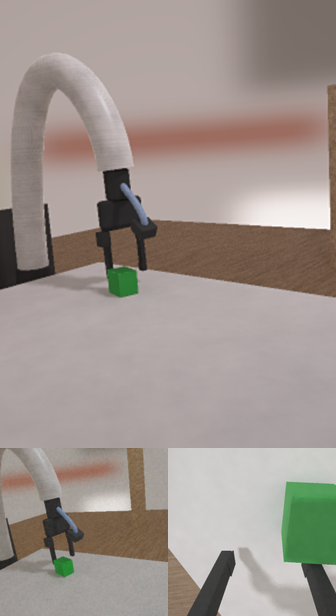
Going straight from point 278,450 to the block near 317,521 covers 7cm.
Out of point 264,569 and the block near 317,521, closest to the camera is the block near 317,521.
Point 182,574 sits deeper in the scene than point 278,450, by 121cm.
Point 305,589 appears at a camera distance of 18cm.
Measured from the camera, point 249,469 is 11cm away.
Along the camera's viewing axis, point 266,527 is 14cm out.
